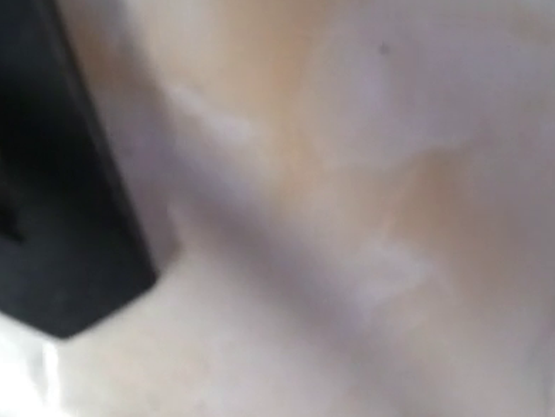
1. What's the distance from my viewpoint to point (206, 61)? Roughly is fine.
About 9 centimeters
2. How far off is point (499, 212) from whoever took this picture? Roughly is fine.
About 9 centimeters
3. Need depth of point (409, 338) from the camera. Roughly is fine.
About 9 centimeters
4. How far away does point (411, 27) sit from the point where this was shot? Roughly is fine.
About 9 centimeters
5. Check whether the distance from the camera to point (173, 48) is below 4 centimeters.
No
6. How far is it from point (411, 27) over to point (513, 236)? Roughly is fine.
About 3 centimeters
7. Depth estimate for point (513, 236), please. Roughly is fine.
About 9 centimeters
